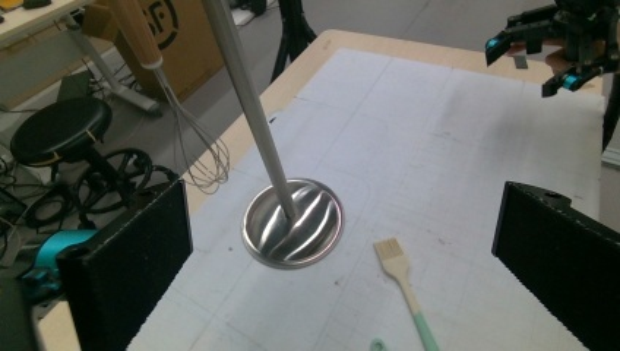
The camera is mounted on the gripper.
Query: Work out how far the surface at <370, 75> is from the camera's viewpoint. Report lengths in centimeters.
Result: 64.5 centimeters.
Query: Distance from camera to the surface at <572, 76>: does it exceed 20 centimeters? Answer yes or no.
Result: Yes.
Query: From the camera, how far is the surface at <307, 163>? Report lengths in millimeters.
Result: 520 millimeters.
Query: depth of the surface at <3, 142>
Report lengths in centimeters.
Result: 145.4 centimeters.
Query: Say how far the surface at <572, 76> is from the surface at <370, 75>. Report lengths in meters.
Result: 0.350 meters.
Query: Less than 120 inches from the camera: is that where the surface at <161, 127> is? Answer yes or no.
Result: Yes.
